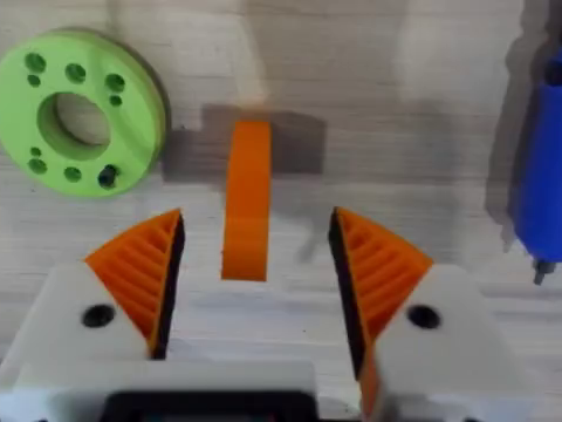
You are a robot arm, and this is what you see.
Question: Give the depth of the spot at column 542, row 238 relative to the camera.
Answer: 9.2 inches.

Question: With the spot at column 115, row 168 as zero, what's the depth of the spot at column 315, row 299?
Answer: 3.2 inches.

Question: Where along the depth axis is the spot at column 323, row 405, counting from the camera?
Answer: 14.8 inches.

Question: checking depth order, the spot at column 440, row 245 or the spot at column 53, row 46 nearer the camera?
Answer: The spot at column 53, row 46.

